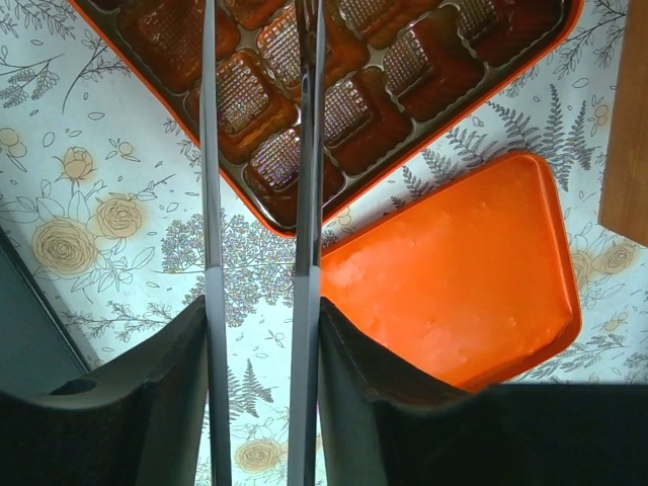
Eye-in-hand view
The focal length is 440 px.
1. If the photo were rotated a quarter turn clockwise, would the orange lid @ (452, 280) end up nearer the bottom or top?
Bottom.
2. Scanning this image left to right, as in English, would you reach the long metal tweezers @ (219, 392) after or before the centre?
Before.
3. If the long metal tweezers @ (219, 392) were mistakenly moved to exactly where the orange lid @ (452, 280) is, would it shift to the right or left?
Right.
